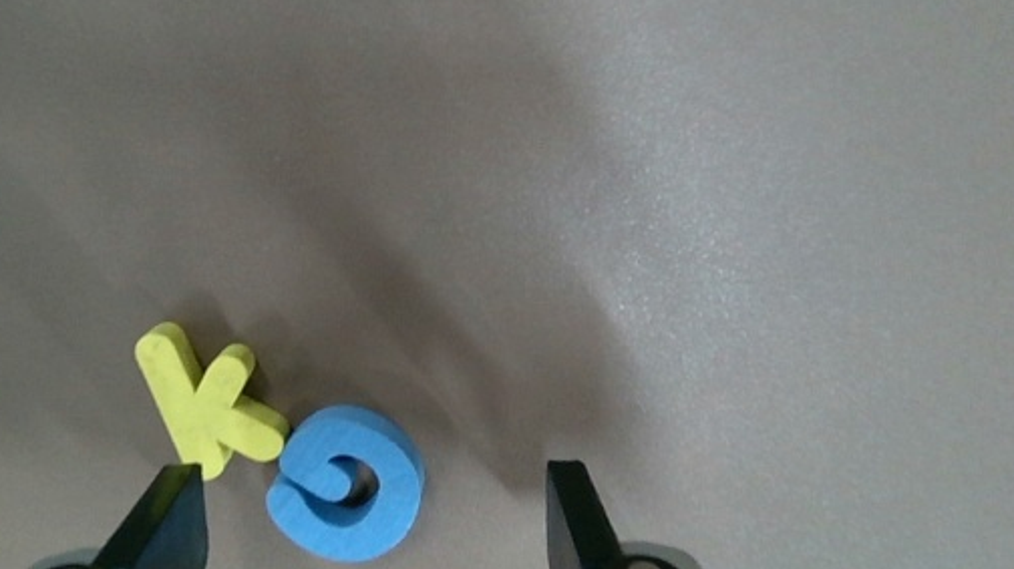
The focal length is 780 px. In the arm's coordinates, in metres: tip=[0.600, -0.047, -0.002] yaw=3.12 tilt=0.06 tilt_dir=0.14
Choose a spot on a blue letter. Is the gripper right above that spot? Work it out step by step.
Blue letter: pixel (347, 483)
Going straight down, the gripper lands at: (374, 503)
Offset right in the picture ≈ -0.005 m
Offset up in the picture ≈ 0.007 m
Picture right, in the arm's axes = (cos(yaw), sin(yaw)) = (cos(3.12), sin(3.12)) = (-1.000, 0.022)
Picture up, in the arm's axes = (-sin(yaw), cos(yaw)) = (-0.022, -1.000)
Move = offset right · picture right + offset up · picture up = -0.005 · (-1.000, 0.022) + 0.007 · (-0.022, -1.000) = (0.005, -0.007) m
New position = tip + move = (0.600, -0.047) + (0.005, -0.007) = (0.605, -0.054) m
Length of the move = √(0.005² + (-0.007)²) = 0.009 m
Lined up (within 0.02 m)? 0.009 < 0.02, so yes
